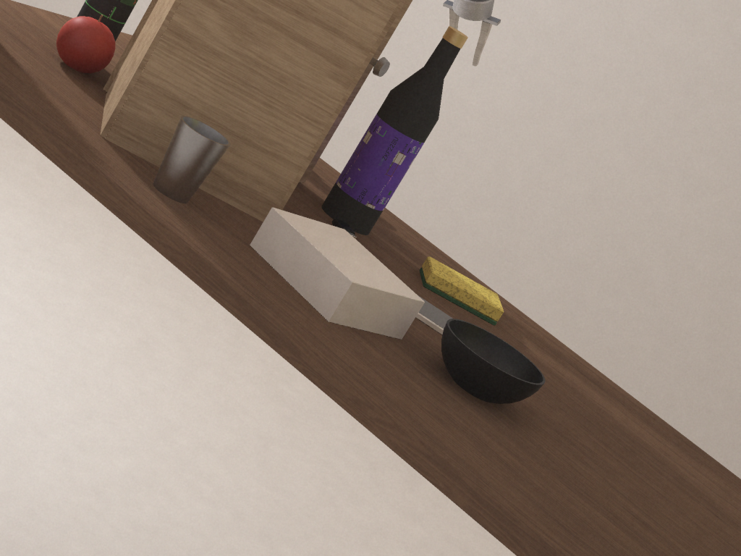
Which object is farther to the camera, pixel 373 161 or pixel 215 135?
pixel 373 161

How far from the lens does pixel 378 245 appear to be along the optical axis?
2410 mm

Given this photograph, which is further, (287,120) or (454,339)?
(287,120)

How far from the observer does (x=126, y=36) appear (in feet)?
8.969

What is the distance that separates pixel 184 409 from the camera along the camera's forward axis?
13.168ft

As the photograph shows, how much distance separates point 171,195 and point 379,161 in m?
0.407

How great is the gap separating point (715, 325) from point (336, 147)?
4.124ft

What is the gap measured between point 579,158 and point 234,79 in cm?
315.3

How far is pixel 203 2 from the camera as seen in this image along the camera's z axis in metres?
2.094

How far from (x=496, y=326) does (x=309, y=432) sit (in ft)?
6.556

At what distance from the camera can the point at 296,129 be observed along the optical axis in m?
2.157

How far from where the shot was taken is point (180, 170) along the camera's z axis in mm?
2045

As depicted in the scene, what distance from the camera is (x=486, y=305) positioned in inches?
92.70

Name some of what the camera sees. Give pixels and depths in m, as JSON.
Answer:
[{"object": "bowl", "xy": [482, 372], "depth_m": 1.973}, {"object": "plug", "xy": [343, 225], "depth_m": 2.361}]

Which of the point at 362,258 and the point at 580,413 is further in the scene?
the point at 580,413

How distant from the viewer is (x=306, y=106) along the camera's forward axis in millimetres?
2149

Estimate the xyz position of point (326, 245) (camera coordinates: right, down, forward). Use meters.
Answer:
(-0.050, -0.037, 2.029)

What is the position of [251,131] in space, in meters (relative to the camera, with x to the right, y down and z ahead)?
(-0.145, -0.178, 2.152)
